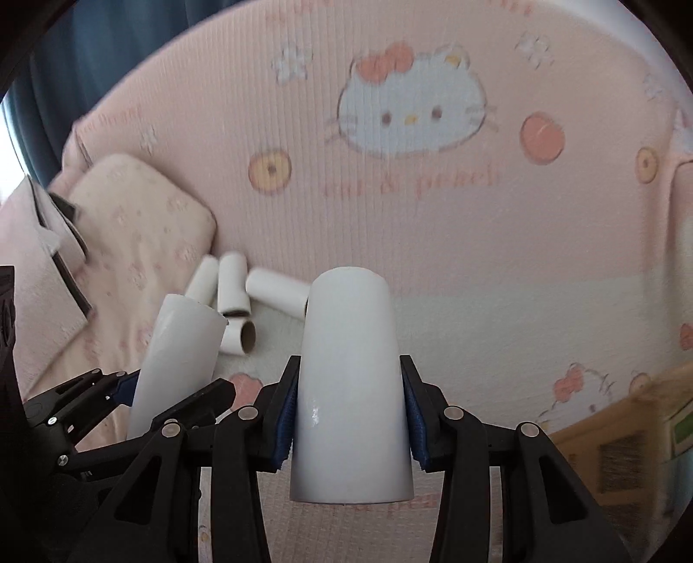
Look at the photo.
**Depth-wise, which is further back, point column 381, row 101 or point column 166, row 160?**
point column 166, row 160

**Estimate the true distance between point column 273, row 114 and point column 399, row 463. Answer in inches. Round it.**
14

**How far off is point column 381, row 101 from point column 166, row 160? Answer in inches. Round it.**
13

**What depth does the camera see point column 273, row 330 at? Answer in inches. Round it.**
15

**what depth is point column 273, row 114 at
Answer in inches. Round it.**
11

